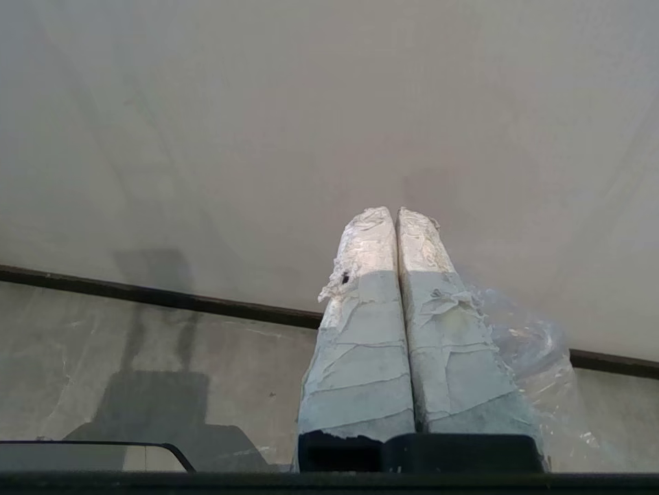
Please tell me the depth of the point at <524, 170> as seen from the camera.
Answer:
51.6 centimeters
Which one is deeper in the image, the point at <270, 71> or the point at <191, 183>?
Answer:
the point at <191, 183>
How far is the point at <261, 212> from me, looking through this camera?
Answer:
67.0 centimeters
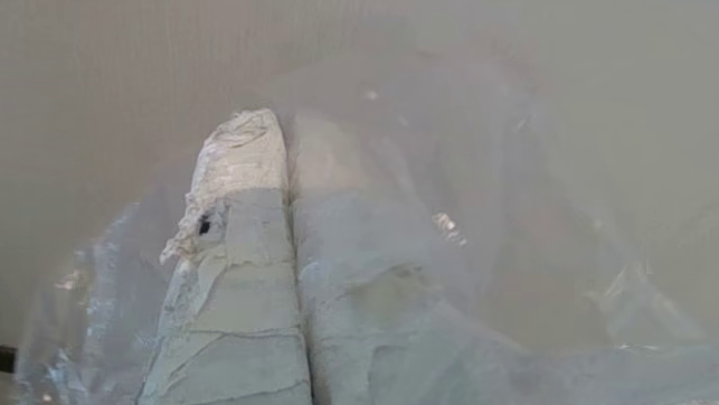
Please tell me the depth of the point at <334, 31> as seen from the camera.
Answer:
39.5 centimeters
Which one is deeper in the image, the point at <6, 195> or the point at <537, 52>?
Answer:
the point at <6, 195>
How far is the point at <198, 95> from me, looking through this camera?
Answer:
43.6 centimeters
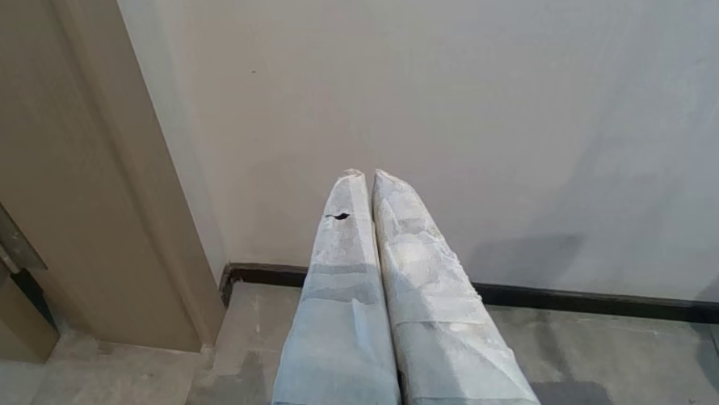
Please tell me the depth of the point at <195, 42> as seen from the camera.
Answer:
62.6 centimeters
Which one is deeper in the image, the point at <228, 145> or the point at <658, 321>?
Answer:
the point at <658, 321>
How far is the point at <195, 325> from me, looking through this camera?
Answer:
81.0 centimeters
